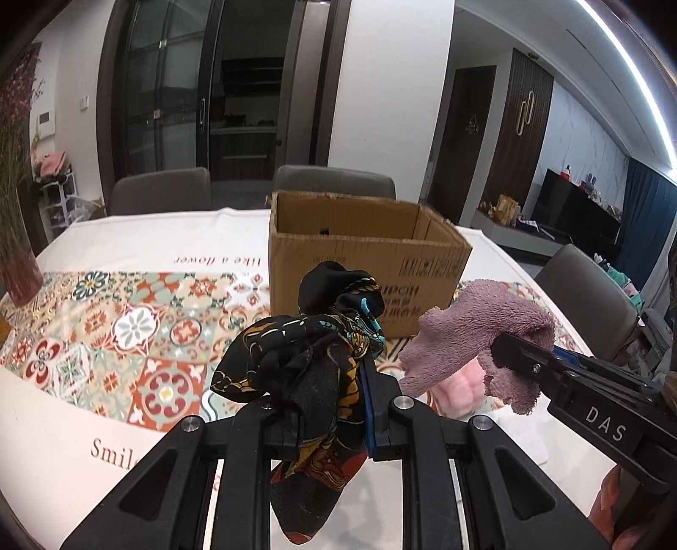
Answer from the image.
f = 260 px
Question: which is nearer, the spot at (x=180, y=123) or the scarf @ (x=308, y=347)
A) the spot at (x=180, y=123)
B) the scarf @ (x=308, y=347)
Answer: B

Question: Could you check which is nearer to the camera, the spot at (x=346, y=97) or the box @ (x=363, y=262)?
A) the box @ (x=363, y=262)
B) the spot at (x=346, y=97)
Answer: A

Question: Is the spot at (x=221, y=176) in front of the spot at (x=262, y=288), as seen from the camera?
A) Yes
B) No
Answer: B

Question: Depth to the spot at (x=389, y=166), please.
A) 1384 mm
B) 307 mm
C) 652 mm
Answer: A

